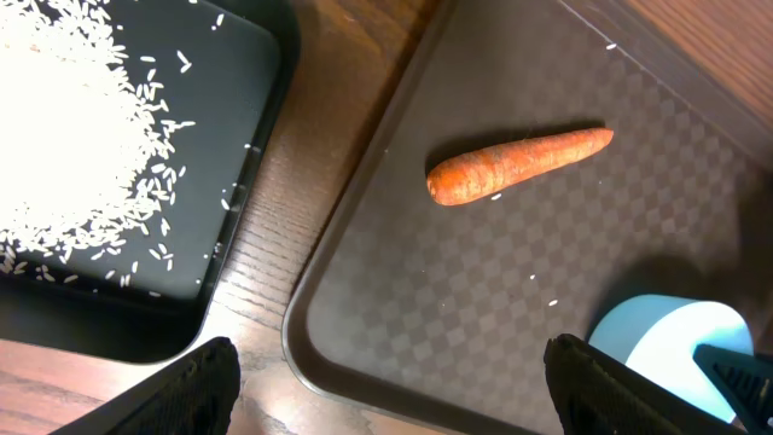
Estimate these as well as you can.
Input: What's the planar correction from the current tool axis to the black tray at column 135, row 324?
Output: 138 millimetres left / 73 millimetres down
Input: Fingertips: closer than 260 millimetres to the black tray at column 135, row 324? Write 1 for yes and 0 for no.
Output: 1
